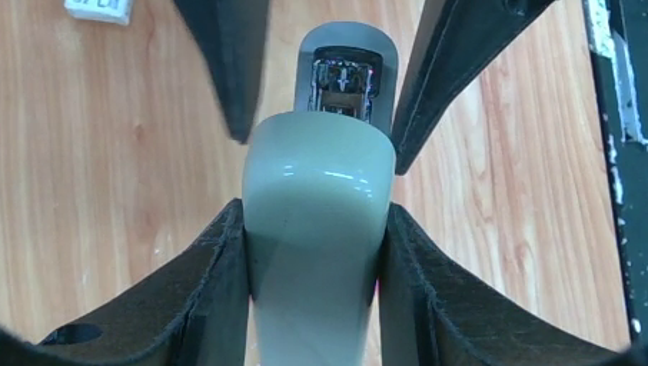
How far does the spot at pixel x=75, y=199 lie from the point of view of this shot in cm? Approximately 33.0cm.
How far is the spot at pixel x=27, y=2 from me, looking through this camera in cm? Approximately 32.9cm.
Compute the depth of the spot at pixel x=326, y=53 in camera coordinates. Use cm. Its depth is about 17.3cm.
